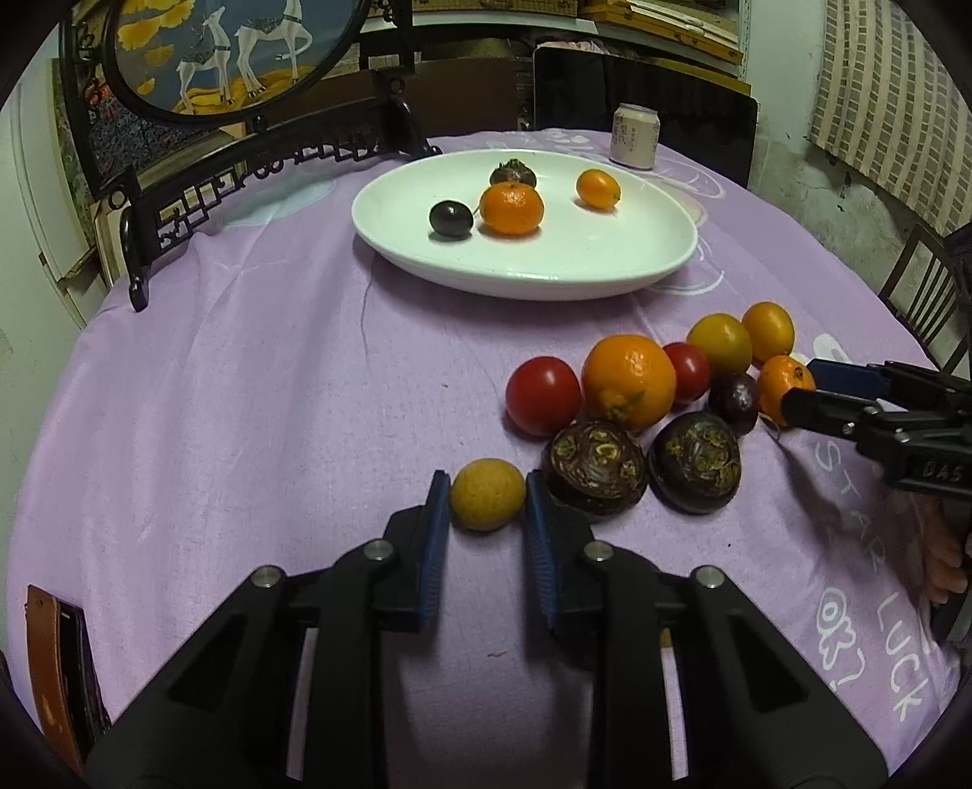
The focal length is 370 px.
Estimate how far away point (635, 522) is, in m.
0.128
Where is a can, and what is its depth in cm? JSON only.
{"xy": [635, 135], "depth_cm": 38.2}
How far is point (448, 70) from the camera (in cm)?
79.0
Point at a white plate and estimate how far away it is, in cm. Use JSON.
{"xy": [517, 284], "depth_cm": 17.2}
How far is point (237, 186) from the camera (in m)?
0.306
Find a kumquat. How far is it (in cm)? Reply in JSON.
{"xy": [599, 189], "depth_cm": 27.4}
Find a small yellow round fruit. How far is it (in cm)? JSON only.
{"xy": [487, 495], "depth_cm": 11.4}
